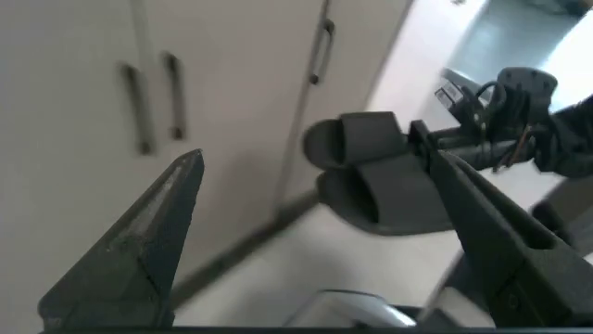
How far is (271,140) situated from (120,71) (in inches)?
8.16

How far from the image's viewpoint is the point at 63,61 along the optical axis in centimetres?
17.3

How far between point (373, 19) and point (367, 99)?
16.8 centimetres

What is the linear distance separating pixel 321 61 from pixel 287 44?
76mm

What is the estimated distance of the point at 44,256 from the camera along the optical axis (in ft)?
0.746

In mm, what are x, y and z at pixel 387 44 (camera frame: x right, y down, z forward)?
(152, -208, 501)

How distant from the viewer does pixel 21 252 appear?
0.700 ft

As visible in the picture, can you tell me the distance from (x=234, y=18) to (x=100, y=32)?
0.103 meters

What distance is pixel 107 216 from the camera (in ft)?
0.831

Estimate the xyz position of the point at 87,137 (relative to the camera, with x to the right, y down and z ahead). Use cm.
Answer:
(-14.2, -2.2, 20.6)

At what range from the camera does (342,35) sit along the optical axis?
385 mm

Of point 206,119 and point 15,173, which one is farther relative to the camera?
point 206,119

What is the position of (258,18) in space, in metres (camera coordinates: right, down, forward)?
(-0.033, -0.133, 0.264)

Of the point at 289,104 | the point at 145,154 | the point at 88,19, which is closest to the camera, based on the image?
the point at 88,19

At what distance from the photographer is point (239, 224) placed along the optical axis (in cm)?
44.7

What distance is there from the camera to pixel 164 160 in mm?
270

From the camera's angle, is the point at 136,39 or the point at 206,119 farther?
the point at 206,119

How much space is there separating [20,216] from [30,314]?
0.105m

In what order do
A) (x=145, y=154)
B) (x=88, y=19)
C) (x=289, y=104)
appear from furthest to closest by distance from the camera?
(x=289, y=104), (x=145, y=154), (x=88, y=19)

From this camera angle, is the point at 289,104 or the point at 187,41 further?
the point at 289,104

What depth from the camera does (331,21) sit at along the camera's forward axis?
1.147 feet

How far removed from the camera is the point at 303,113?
1.354 feet

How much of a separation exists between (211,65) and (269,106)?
0.331 ft
